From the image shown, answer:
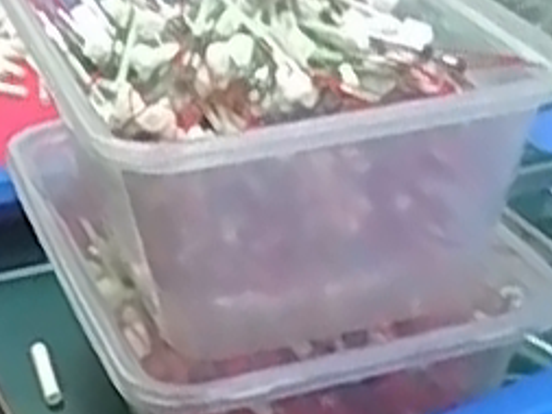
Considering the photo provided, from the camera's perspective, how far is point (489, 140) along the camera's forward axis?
1.116 feet

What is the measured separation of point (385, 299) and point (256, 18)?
87mm

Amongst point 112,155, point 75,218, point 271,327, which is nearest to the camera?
point 112,155

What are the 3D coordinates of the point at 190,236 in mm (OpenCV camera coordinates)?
(-22, 8, 349)

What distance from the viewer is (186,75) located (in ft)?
1.129

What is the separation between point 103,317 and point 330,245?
63 millimetres

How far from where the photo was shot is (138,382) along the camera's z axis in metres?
0.321

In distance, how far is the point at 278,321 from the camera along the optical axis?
1.131 feet

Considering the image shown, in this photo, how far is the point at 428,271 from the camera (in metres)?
0.361

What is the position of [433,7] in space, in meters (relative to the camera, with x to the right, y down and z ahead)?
(0.045, -0.058, 0.395)

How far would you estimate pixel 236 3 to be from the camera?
15.10 inches

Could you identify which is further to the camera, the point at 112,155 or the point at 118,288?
the point at 118,288

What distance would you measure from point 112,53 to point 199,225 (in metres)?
0.055

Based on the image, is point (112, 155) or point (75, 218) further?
point (75, 218)

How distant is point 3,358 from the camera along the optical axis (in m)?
0.423

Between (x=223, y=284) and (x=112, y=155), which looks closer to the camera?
(x=112, y=155)

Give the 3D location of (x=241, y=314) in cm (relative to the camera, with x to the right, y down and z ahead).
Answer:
(-0.9, 2.8, 35.0)

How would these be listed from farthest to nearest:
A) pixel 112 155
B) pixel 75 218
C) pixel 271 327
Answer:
1. pixel 75 218
2. pixel 271 327
3. pixel 112 155

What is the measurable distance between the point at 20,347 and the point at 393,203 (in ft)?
0.453

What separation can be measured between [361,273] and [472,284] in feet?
0.098

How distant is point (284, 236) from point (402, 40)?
59 mm

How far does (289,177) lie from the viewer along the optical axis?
344mm

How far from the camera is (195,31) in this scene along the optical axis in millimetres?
364
